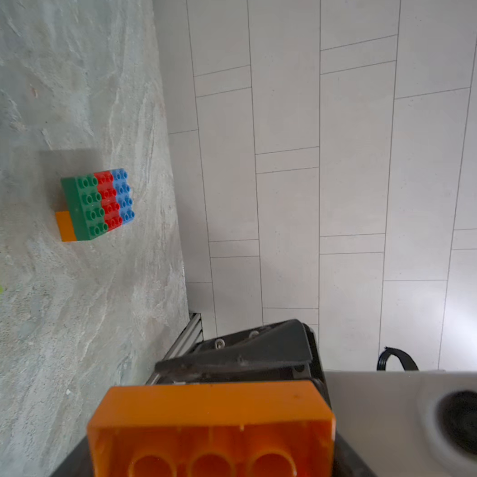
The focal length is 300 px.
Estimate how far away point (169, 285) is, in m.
0.596
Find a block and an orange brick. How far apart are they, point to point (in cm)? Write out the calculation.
Block: pixel (94, 207), depth ~ 33.5 cm
Orange brick: pixel (210, 449), depth ~ 7.2 cm
Difference in the image plane ~ 16.4 cm
Depth difference = 33.5 - 7.2 = 26.3 cm
Straight-line distance = sqrt(difference in the image plane**2 + depth difference**2) = sqrt(16.4**2 + 26.3**2) = 31.0 cm
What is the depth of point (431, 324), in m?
0.606
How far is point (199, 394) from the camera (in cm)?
8.6
